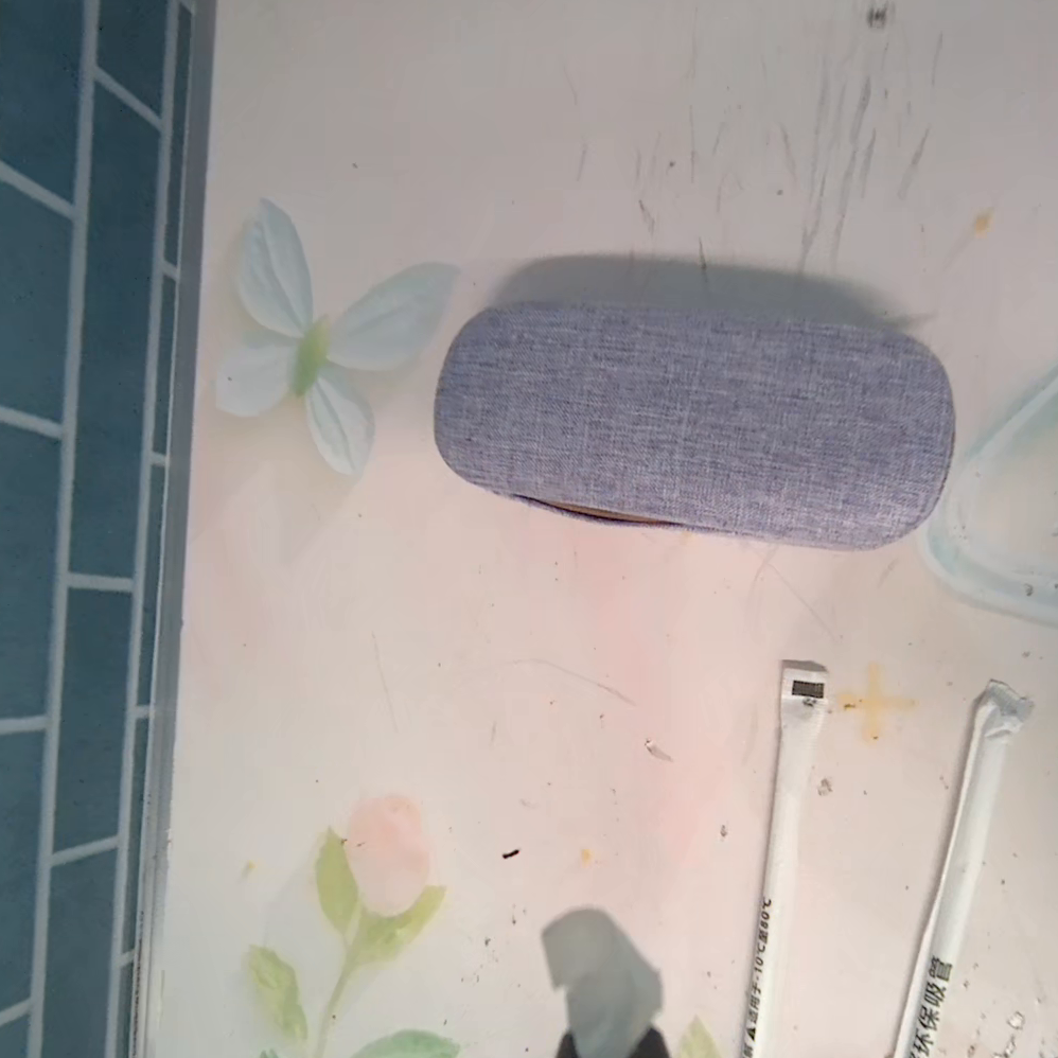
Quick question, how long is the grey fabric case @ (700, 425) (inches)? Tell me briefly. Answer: The maximum extent of the grey fabric case @ (700, 425) is roughly 6.3 inches.
